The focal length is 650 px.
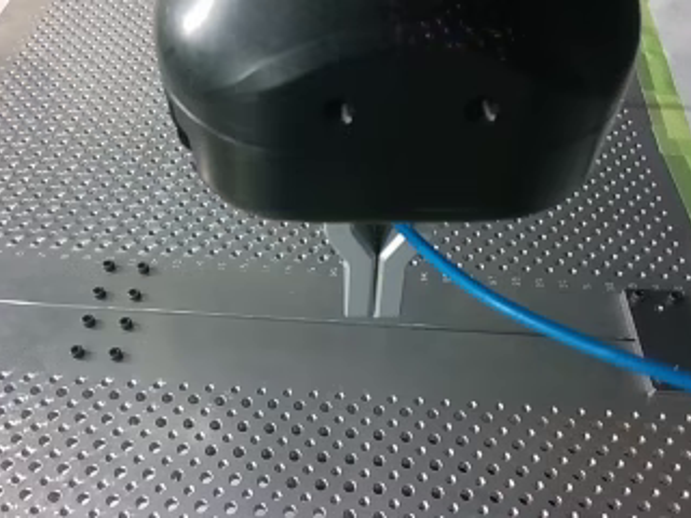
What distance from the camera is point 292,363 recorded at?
513mm

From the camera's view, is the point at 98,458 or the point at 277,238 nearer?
the point at 98,458

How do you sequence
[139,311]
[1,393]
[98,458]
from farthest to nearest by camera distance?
[139,311], [1,393], [98,458]

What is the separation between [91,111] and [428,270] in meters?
0.413

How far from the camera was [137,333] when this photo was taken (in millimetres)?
525

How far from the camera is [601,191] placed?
662 millimetres

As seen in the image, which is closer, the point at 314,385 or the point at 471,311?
the point at 314,385

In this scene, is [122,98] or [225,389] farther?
[122,98]

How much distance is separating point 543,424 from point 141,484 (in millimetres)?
291

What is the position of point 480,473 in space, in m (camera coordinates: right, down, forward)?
(0.094, 0.151, 0.460)

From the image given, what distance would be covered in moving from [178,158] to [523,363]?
393 mm

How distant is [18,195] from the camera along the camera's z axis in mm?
625

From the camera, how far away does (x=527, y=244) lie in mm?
609

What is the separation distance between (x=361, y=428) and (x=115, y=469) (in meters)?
0.176

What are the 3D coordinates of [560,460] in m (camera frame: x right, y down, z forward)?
(0.152, 0.144, 0.470)

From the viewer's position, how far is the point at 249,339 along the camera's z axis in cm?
52.6

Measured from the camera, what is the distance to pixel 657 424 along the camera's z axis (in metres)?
0.494

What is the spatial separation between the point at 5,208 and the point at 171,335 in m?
0.228

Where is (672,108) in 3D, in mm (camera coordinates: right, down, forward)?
(365, -167, 756)

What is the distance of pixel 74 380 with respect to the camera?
1.618 feet

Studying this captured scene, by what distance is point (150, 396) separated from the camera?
1.600 feet

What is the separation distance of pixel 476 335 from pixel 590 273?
0.130 m

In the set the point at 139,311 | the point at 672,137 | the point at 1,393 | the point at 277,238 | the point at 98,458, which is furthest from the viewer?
the point at 672,137
